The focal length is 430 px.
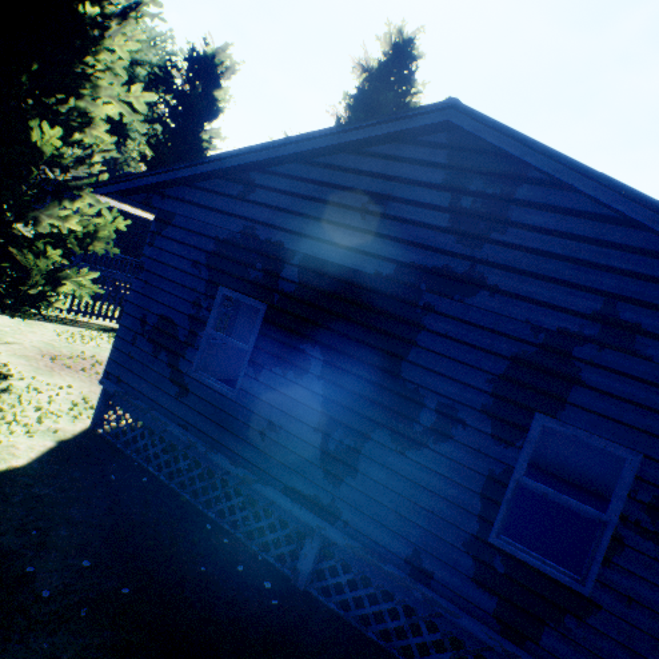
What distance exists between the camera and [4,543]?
16.7 ft

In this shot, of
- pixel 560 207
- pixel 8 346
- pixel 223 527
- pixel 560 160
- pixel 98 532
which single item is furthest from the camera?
pixel 8 346

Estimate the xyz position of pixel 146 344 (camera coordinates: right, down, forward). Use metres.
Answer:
(-3.36, 0.26, 7.80)

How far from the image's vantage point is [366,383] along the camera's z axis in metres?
5.88

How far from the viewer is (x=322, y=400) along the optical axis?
615 centimetres

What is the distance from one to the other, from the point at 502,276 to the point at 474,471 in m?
2.36

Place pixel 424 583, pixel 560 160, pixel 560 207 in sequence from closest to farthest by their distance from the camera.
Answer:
pixel 560 160 → pixel 560 207 → pixel 424 583

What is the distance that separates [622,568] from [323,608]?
3.59 m

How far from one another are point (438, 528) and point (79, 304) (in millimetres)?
14851

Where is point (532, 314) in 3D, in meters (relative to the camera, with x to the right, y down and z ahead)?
(2.38, -0.19, 5.03)

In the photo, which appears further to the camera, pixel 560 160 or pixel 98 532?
pixel 98 532

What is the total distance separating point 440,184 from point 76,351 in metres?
11.2

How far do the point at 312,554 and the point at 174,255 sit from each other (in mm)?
5387

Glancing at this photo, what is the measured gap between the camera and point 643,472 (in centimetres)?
450

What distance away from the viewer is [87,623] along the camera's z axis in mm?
4513

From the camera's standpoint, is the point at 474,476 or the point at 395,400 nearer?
the point at 474,476

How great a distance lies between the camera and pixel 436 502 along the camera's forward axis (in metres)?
5.38

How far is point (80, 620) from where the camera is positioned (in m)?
4.51

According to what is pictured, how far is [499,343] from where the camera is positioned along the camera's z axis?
517cm

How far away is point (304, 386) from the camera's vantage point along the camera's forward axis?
6293 millimetres

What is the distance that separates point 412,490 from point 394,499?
0.29 m

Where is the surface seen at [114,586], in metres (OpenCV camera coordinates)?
(-2.48, 2.94, 5.06)
